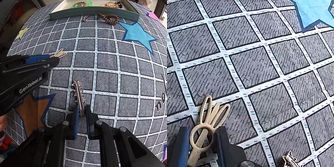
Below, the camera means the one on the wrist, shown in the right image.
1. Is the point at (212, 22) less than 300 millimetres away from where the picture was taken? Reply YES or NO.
YES
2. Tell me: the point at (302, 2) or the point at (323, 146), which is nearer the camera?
the point at (323, 146)
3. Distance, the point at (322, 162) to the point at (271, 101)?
81 millimetres
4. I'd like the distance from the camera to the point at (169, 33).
144 millimetres
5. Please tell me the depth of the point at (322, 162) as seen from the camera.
150 millimetres
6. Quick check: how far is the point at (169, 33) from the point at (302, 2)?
181 millimetres
